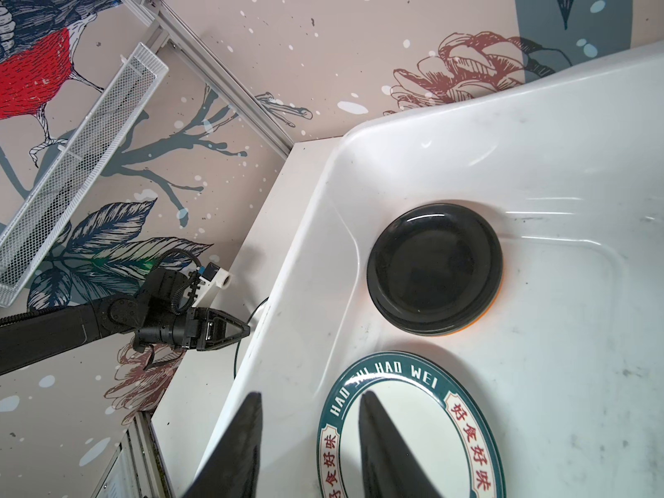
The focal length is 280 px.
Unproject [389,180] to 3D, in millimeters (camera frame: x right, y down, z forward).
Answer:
(72, -83, 370)

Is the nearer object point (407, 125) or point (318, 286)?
point (407, 125)

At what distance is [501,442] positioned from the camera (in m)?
0.258

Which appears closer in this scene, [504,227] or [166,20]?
[504,227]

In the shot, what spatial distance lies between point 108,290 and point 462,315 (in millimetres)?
665

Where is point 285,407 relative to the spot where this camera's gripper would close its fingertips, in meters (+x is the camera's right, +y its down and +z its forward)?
(-0.044, 0.114, 0.213)

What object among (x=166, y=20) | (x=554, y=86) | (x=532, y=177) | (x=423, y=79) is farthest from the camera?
(x=166, y=20)

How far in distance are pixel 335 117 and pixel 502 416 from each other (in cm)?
54.1

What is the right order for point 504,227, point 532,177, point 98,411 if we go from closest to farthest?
point 532,177
point 504,227
point 98,411

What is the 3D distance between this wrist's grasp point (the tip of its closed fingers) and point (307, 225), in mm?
232

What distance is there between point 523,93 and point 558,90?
0.068ft

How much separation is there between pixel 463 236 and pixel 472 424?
0.174 meters

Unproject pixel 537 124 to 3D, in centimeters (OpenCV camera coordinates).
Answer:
(16.2, -9.3, 23.6)

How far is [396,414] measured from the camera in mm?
302

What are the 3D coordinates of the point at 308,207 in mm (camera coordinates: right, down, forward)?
(-28, -45, 324)

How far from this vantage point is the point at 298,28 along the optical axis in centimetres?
44.6

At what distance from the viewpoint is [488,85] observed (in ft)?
1.295

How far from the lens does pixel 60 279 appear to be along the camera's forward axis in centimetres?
50.4

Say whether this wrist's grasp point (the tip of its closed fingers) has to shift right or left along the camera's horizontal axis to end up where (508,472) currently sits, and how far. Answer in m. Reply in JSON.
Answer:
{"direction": "right", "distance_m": 0.154}

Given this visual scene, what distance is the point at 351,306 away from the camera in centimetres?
37.4

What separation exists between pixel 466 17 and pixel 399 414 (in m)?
0.427

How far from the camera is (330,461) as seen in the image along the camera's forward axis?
0.320 meters

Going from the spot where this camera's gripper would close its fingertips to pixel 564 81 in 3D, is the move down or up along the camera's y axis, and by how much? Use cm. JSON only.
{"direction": "up", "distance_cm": 15.9}

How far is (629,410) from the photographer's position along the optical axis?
0.742ft

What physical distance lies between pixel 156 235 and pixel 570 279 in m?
0.704

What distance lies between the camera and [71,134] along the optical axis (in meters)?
0.479

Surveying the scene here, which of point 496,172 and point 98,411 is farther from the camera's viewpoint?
point 98,411
